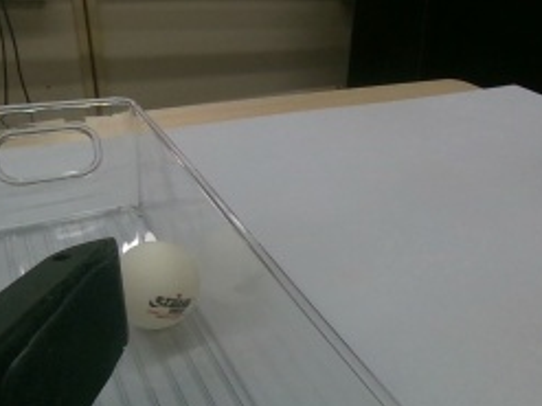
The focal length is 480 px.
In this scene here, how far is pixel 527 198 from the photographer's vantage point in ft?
1.224

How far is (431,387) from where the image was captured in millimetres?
211

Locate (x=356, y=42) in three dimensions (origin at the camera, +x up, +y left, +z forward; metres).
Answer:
(0.481, -0.258, 1.443)

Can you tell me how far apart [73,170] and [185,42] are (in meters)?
1.366

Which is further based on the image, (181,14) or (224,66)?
(224,66)

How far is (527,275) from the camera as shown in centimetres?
28.7

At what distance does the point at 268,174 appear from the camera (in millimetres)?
375

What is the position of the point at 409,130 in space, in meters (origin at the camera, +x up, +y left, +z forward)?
(0.073, -0.139, 0.476)

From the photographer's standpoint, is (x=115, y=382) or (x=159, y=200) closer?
(x=115, y=382)

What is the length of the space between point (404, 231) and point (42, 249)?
22.5 centimetres

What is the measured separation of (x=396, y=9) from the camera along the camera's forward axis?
1362 millimetres

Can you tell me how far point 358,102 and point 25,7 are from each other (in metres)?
1.091

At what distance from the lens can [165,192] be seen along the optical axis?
0.264 m

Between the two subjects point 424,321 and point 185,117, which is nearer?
point 424,321

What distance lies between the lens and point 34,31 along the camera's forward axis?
1332 millimetres

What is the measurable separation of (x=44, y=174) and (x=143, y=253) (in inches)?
4.52

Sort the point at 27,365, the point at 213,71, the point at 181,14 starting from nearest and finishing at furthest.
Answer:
the point at 27,365, the point at 181,14, the point at 213,71

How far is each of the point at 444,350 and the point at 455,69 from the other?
1209 millimetres

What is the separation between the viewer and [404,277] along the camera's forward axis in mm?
277

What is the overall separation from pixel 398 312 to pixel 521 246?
0.402ft

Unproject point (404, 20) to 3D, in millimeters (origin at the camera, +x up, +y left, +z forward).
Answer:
(522, -385, 1371)

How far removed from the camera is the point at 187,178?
218 millimetres

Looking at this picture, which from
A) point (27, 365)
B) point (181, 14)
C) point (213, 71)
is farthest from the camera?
point (213, 71)
